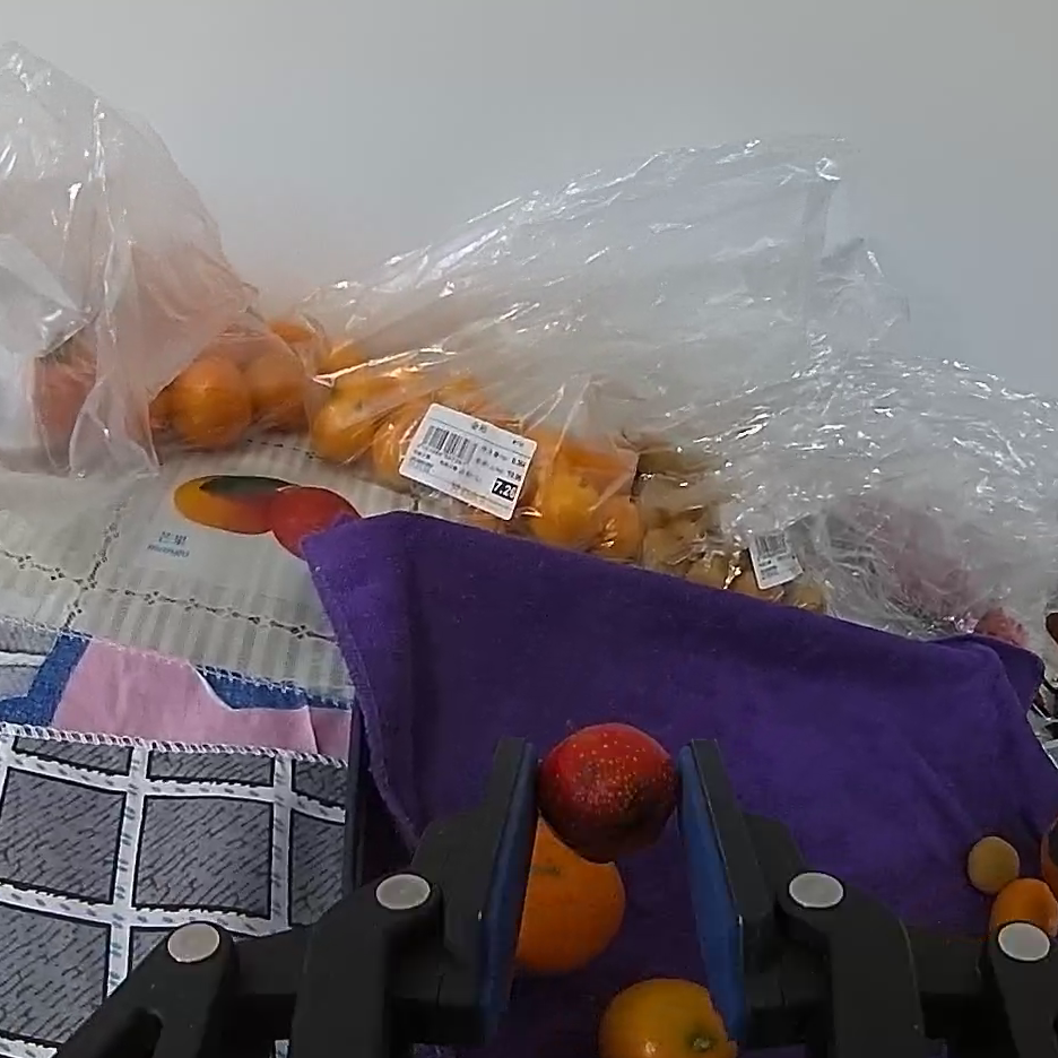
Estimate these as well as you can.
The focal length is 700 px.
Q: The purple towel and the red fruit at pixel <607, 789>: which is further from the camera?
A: The purple towel.
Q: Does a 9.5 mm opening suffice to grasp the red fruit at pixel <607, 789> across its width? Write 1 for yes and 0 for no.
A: 0
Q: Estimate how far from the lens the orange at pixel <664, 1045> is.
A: Around 129 mm.
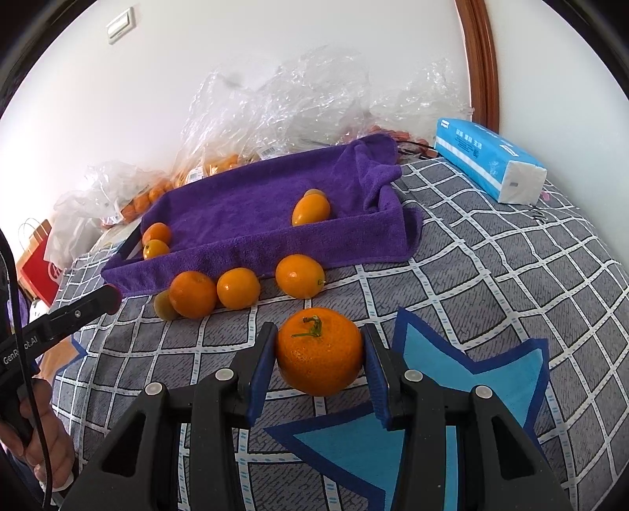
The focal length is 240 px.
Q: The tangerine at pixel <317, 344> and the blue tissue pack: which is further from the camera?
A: The blue tissue pack.
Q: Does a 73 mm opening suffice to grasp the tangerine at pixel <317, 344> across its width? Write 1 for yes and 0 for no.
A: 1
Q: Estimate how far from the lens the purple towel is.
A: Around 277 mm.
